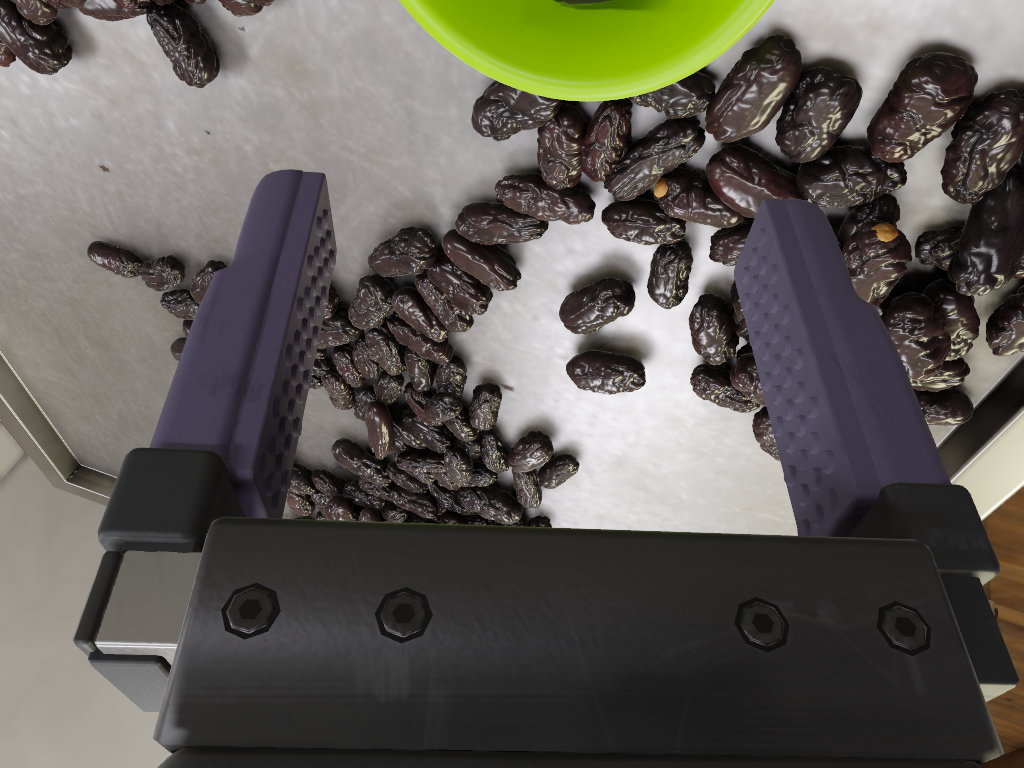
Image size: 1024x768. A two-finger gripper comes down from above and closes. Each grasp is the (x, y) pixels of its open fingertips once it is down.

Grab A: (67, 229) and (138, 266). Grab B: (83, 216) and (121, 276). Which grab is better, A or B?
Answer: B

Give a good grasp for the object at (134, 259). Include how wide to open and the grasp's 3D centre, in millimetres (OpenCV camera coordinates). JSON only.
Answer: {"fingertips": [[92, 220], [127, 279]], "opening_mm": 50, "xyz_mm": [-264, -87, 503]}

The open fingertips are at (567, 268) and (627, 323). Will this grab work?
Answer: Yes

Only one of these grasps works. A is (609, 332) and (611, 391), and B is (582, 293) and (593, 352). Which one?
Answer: A

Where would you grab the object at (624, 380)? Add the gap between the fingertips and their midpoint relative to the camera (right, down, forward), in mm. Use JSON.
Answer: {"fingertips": [[554, 356], [662, 367]], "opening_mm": 62, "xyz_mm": [53, -12, 425]}

